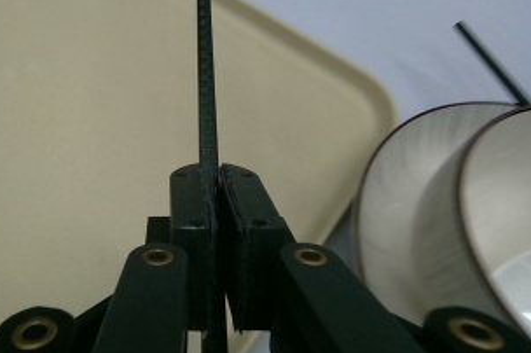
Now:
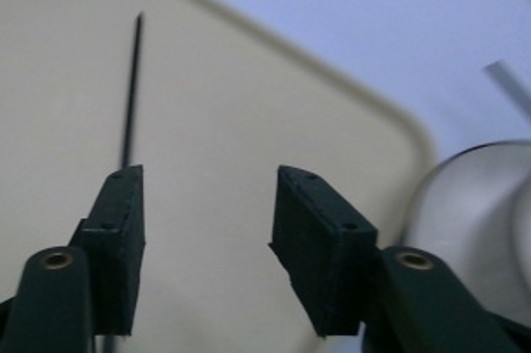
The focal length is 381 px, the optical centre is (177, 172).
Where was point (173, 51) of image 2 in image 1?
[132, 19]
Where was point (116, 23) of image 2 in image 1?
out of view
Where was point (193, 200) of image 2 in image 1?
[148, 170]
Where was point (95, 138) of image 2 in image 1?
[49, 112]
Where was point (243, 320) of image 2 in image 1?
hidden
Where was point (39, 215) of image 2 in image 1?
out of view
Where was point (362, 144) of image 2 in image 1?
[323, 108]
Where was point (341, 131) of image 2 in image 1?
[302, 96]
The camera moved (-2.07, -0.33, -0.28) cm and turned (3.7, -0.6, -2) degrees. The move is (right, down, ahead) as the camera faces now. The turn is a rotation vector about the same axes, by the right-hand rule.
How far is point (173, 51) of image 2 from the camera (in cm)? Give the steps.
Same point in image 1: (132, 19)
Lens distortion: small
Without the rotation = (132, 19) rotated by (-3.7, 0.6, 2) degrees = (142, 46)
Disparity in x = 142 − 173 = -31 px
Pixels from centre = 142 − 177 = -35 px
Depth = (focal length × move right − pixels from centre × move ahead) ÷ disparity = (381 × (-2.07) − (-35) × (-0.28)) ÷ (-31) = (-788.67 − 9.8) ÷ (-31) = -798.47 ÷ (-31) = 25.8 cm
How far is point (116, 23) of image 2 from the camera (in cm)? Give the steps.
Same point in image 1: out of view, so can't triangulate
Estimated depth ≈ 26.8 cm
